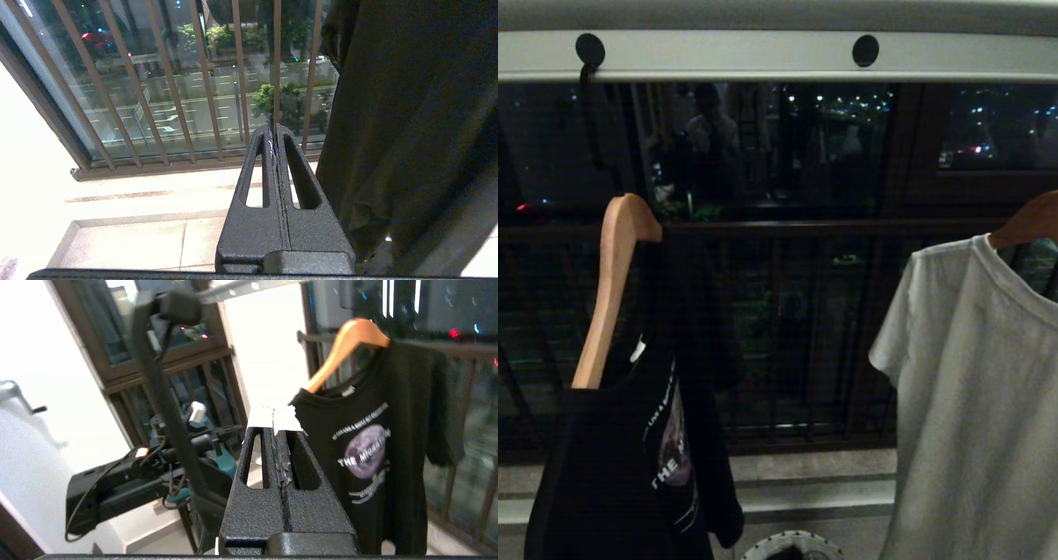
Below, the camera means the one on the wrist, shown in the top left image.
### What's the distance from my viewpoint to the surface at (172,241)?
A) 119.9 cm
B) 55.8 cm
A)

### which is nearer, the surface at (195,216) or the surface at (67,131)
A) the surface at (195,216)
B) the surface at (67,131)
B)

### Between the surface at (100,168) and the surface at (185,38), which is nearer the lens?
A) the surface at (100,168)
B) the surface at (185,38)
B)

